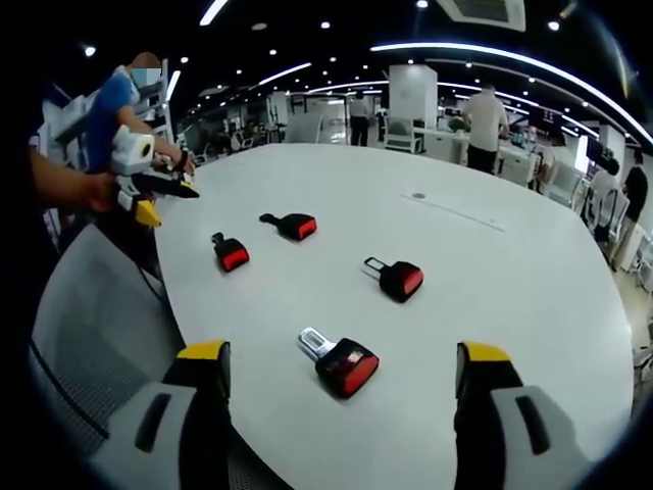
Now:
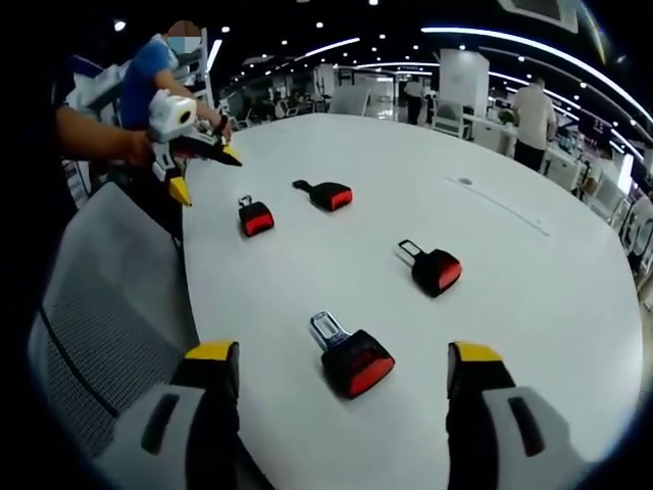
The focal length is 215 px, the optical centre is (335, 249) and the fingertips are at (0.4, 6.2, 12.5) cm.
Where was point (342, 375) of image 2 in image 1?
[334, 378]
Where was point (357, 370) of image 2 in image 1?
[347, 371]
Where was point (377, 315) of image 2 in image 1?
[354, 323]
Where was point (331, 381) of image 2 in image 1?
[326, 385]
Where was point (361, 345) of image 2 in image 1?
[347, 351]
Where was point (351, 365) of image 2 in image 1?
[339, 369]
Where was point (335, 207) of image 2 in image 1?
[302, 236]
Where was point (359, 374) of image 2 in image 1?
[350, 374]
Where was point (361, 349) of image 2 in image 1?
[348, 354]
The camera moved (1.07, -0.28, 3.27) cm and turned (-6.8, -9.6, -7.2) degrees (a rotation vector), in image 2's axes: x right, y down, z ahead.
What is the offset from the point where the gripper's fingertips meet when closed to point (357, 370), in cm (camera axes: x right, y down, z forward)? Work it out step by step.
Match in image 1: (347, 371)
Lens distortion: noticeable, but triangulation still works here
Without the rotation = (347, 371) rotated by (6.8, 9.6, 7.2) degrees = (369, 344)
Shift in y = 344 - 370 = -26 px
Pixels from centre = 344 - 249 = 95 px
Depth = (focal length × move down - pixels from centre × move ahead) / shift = (215 × (-0.28) - 95 × 3.27) / (-26) = (-60.2 - 310.65) / (-26) = -370.85 / (-26) = 14.3 cm
Right of the camera ≈ 1.7 cm
Down from the camera ≈ 9.1 cm
Offset = (right, down, depth) - fingertips = (1.7, 9.1, 14.3) - (0.4, 6.2, 12.5) = (1.3, 2.9, 1.8) cm
Would closing now pinch that exact spot? no
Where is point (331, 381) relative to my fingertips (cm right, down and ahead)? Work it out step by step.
Match in image 1: (326, 385)
Lens distortion: too large to triangulate
Depth ≈ 16.4 cm
Right of the camera ≈ -0.4 cm
Down from the camera ≈ 11.6 cm
Offset = (right, down, depth) - fingertips = (-0.4, 11.6, 16.4) - (0.4, 6.2, 12.5) = (-0.8, 5.4, 3.9) cm
Would closing now pinch that exact spot? no
